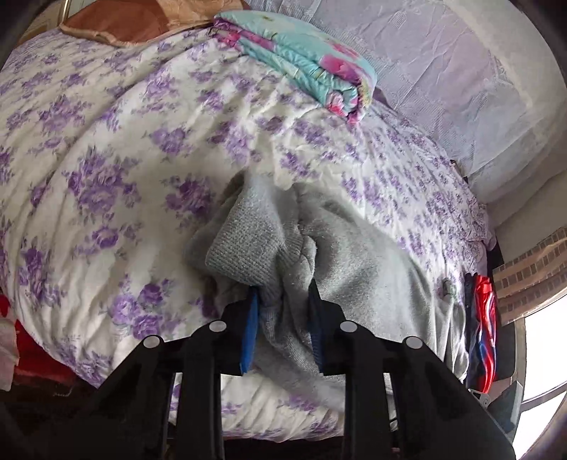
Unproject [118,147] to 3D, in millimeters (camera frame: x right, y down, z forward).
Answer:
(-159, -83, 157)

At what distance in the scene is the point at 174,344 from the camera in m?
0.07

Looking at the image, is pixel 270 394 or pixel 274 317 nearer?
pixel 274 317

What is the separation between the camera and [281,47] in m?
0.36

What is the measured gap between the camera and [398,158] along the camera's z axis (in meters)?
0.59

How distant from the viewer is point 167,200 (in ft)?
0.55

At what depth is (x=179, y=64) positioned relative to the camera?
0.24 meters

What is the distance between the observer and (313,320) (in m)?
0.09

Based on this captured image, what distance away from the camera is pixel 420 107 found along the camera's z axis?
637 millimetres

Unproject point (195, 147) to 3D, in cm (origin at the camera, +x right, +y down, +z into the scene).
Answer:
(-9.3, -9.1, 20.8)

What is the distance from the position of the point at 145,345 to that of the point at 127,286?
3.19 inches

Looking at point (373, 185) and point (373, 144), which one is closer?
point (373, 185)

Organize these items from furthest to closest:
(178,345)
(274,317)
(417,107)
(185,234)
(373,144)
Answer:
(417,107) → (373,144) → (185,234) → (274,317) → (178,345)

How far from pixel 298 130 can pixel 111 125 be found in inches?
10.75

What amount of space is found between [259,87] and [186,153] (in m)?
0.22

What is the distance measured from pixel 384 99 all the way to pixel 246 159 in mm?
791

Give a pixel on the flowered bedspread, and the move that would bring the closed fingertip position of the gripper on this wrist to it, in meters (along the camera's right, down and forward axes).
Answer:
(106, 159), offset (-0.162, -0.102, 0.014)

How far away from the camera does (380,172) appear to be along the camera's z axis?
44.1cm
